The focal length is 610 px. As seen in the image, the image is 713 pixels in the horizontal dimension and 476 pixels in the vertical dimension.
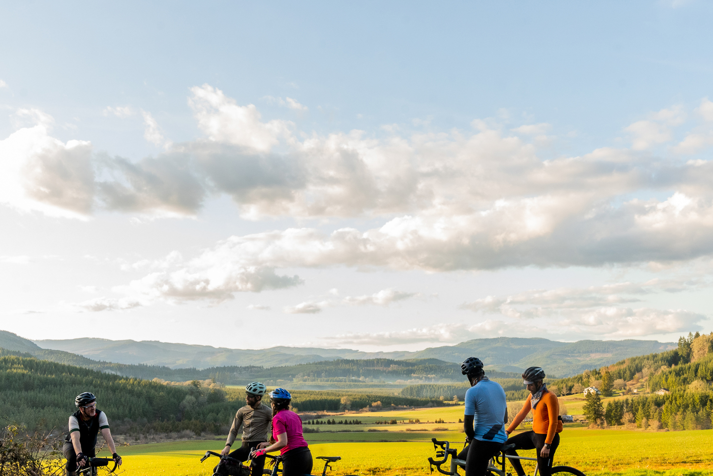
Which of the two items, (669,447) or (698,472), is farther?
(669,447)

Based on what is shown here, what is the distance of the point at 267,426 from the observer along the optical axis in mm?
10803

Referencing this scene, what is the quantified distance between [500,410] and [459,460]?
1.26 m

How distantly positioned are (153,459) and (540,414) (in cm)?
5407

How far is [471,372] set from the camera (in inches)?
359

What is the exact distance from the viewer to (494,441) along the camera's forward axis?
852cm

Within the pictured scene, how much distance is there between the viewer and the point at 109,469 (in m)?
10.6

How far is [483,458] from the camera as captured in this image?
8478 mm

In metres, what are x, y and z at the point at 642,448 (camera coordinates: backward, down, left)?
(-46.16, 16.36, -22.05)

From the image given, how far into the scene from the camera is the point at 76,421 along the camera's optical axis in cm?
1069

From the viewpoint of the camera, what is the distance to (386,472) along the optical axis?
30.4 metres

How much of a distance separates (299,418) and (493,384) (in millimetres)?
2938

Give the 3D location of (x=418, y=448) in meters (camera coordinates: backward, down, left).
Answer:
(-58.64, 20.66, -6.02)

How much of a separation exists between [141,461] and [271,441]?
48.1 m

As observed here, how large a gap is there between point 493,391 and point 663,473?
64.9ft

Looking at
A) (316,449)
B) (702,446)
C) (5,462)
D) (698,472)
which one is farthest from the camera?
(316,449)

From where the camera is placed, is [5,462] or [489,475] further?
[5,462]

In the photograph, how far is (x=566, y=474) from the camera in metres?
10.4

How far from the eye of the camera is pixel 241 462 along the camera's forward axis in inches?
437

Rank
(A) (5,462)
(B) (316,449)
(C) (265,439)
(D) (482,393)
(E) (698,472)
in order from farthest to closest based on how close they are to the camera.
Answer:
1. (B) (316,449)
2. (E) (698,472)
3. (A) (5,462)
4. (C) (265,439)
5. (D) (482,393)

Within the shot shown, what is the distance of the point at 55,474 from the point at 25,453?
98 cm

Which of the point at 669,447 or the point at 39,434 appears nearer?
the point at 39,434

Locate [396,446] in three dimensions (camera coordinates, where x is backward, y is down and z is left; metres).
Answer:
(-63.40, 22.17, -4.18)
